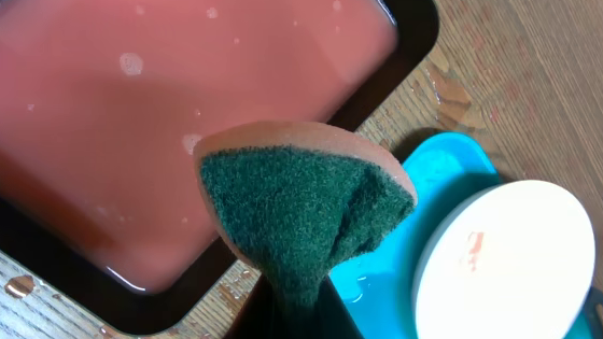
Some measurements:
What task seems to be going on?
It looks like dishes are being washed or wiped.
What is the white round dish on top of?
A blue dish
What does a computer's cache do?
It keeps frequently used data close by so it can be accessed faster.
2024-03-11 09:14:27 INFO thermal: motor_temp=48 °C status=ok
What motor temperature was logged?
The logged motor temperature was 48 °C.
Say whether point x=574, y=121 is located less than 20cm from the camera that shot this. (yes/no)
No.
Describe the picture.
A dark green, fuzzy-looking piece with a pinkish edge is held above a wet wood-grain surface, with a black-rimmed reddish tray on one side and white and blue dishes on the other.
